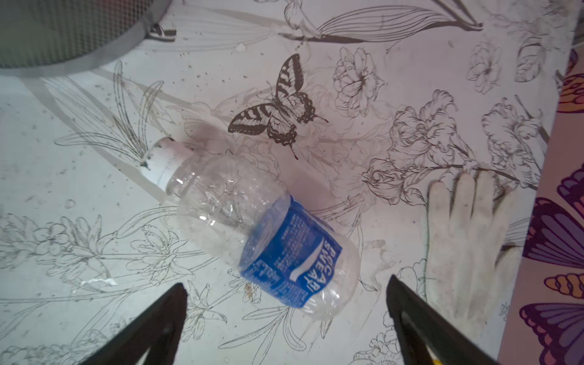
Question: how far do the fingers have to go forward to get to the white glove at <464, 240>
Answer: The white glove at <464, 240> is 0.123 m ahead.

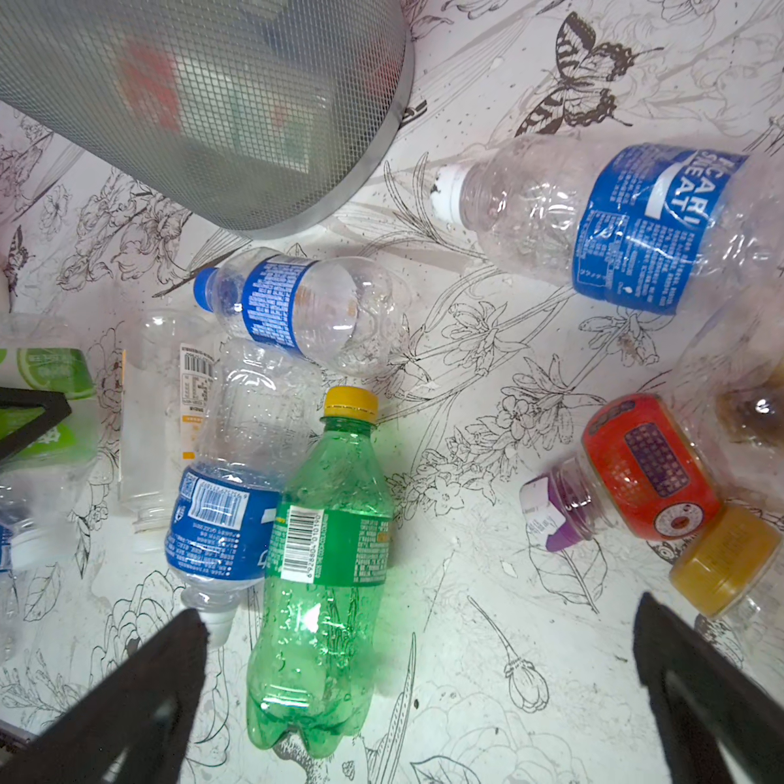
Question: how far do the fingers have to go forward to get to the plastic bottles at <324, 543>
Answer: The plastic bottles at <324, 543> is 0.092 m ahead.

